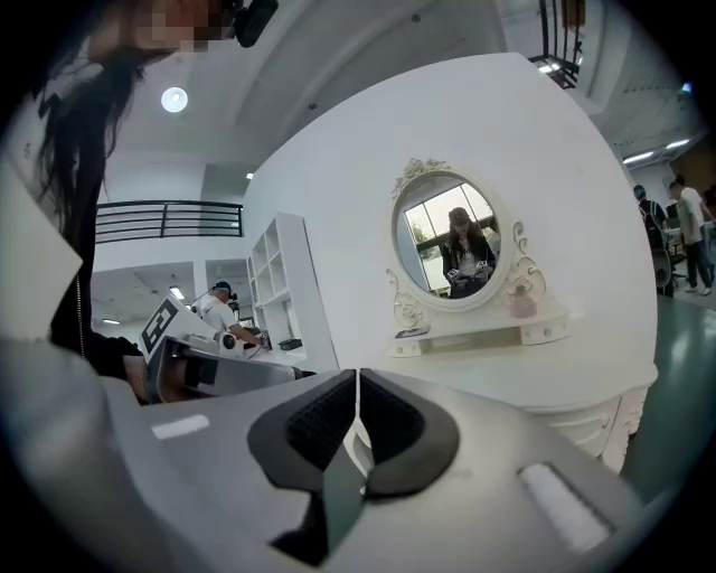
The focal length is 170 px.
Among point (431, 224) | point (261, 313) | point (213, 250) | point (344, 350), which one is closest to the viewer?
point (431, 224)

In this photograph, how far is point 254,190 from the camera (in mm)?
2434

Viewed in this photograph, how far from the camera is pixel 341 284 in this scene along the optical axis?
1.146m

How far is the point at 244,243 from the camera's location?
2937mm

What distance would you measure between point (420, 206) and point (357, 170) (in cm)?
50.2

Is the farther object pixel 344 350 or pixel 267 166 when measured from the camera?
pixel 267 166

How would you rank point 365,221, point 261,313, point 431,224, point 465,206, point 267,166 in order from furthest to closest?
point 267,166 > point 261,313 > point 365,221 > point 431,224 > point 465,206

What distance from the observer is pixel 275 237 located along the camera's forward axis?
4.681 feet

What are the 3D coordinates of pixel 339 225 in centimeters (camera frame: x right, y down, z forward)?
(-12.7, -40.9, 110.1)

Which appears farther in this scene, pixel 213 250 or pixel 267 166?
pixel 213 250

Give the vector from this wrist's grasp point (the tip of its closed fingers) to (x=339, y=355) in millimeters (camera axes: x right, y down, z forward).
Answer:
(-138, 486, 1145)

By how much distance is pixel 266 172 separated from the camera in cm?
203.2

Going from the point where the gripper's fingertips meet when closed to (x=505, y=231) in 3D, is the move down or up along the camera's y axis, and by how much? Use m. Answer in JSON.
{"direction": "up", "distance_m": 0.254}

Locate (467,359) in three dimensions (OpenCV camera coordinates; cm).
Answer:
(38.7, 26.3, 51.3)

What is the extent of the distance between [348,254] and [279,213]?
2.356ft

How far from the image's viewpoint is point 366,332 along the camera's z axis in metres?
1.030

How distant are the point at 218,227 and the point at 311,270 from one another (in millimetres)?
3028

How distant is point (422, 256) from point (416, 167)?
0.418m

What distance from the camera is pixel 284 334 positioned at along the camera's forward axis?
5.531ft

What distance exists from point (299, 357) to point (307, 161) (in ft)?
5.549

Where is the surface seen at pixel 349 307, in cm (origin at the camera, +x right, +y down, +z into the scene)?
(-5.8, 14.2, 111.5)

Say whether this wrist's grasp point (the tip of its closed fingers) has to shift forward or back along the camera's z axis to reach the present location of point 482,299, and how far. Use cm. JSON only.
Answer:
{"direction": "forward", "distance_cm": 46.3}

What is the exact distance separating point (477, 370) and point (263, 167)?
3315mm

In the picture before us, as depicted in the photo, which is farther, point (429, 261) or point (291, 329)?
point (291, 329)

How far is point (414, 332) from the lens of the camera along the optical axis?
0.703 meters

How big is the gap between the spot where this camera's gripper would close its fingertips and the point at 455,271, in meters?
0.719

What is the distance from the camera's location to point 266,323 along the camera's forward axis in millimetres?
1577
